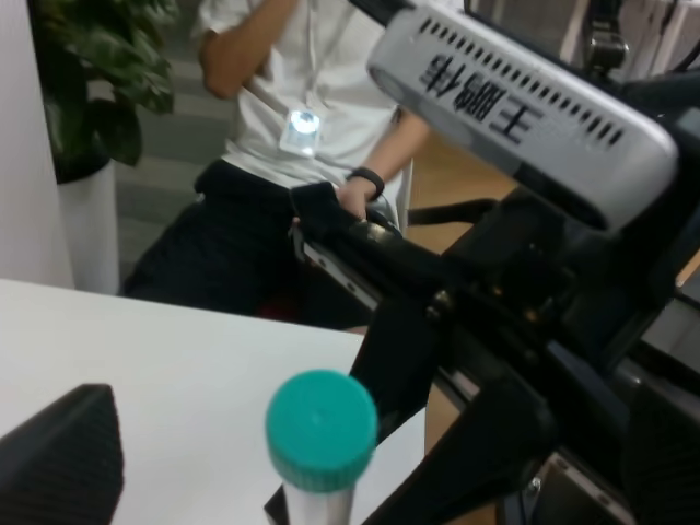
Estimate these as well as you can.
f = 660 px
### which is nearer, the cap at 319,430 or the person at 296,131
cap

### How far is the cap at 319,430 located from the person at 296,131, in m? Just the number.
0.909

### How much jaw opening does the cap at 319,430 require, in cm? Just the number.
2.0

